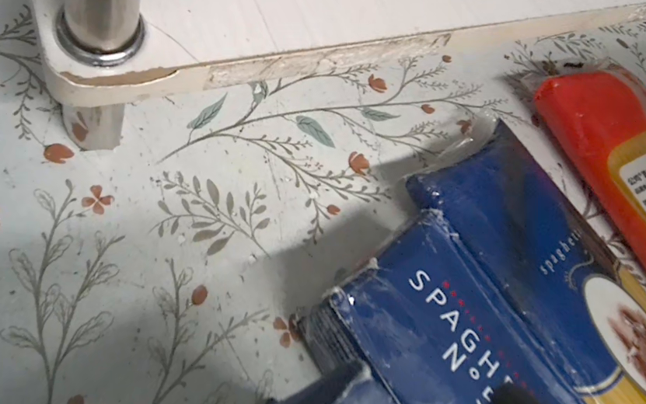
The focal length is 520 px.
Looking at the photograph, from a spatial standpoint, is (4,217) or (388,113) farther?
(388,113)

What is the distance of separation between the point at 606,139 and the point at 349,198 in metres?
0.150

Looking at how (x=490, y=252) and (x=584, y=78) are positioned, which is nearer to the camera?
(x=490, y=252)

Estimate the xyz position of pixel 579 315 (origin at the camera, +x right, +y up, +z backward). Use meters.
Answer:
(0.103, -0.041, -0.252)

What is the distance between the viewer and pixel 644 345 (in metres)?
0.262

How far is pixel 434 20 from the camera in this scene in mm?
235

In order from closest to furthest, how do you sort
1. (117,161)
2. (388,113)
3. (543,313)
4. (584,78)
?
1. (117,161)
2. (543,313)
3. (388,113)
4. (584,78)

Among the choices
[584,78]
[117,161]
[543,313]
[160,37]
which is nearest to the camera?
[160,37]

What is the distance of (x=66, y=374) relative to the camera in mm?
181

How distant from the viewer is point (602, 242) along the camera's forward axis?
285 millimetres

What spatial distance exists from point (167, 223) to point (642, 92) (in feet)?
0.900

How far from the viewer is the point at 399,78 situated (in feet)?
1.007

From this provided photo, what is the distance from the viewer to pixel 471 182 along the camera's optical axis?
0.258 meters

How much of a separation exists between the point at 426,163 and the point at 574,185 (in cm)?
9.4

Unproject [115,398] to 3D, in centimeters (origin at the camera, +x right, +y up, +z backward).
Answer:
(-7.4, -6.4, -18.6)

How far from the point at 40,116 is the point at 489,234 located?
203 mm

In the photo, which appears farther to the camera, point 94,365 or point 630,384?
point 630,384

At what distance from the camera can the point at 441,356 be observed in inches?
7.86

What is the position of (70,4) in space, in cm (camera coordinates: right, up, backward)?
(-7.8, 5.7, -14.5)

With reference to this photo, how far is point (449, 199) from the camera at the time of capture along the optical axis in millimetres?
250

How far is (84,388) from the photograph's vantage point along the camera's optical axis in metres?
0.182

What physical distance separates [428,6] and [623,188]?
0.146m
